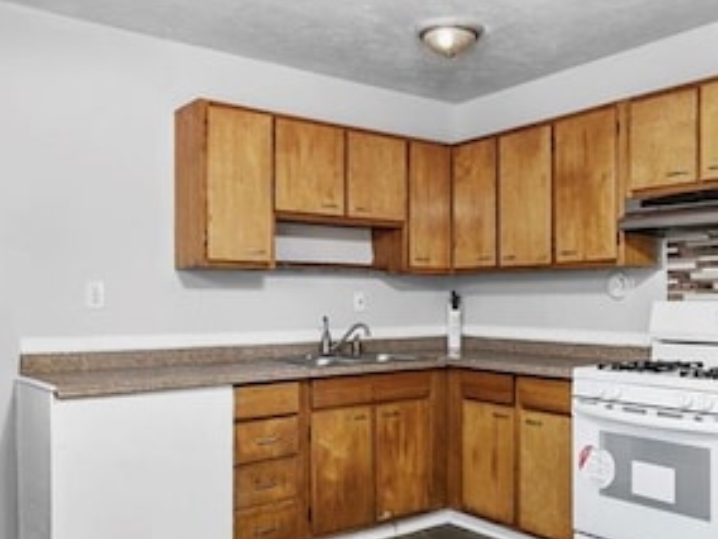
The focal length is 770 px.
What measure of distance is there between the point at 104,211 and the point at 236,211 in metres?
0.60

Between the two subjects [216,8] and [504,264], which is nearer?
[216,8]

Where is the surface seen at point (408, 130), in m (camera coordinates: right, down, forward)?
(0.33, -0.88, 4.92)

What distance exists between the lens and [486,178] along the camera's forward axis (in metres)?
4.43

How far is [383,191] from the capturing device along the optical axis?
437 cm

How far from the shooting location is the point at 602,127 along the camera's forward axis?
3718 millimetres

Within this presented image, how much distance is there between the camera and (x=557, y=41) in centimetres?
386

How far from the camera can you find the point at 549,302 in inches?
172

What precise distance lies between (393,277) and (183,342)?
1386 millimetres

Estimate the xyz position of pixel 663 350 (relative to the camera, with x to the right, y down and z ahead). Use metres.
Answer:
(1.48, 0.39, 3.59)

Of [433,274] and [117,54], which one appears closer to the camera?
[117,54]

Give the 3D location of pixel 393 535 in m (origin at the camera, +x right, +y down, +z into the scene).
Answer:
(0.19, 1.38, 3.92)

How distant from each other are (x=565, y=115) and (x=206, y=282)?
2091mm

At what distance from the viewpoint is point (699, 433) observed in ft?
8.95

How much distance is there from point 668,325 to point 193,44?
2760 mm

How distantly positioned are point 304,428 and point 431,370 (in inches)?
32.2

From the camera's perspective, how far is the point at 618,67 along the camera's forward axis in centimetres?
403

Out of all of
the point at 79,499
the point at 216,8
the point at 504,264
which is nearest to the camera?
the point at 79,499

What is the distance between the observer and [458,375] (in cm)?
407

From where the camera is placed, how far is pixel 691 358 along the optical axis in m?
3.46

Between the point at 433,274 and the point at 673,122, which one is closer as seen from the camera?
the point at 673,122

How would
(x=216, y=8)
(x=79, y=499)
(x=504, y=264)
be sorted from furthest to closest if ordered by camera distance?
1. (x=504, y=264)
2. (x=216, y=8)
3. (x=79, y=499)

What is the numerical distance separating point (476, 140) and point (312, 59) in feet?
3.42
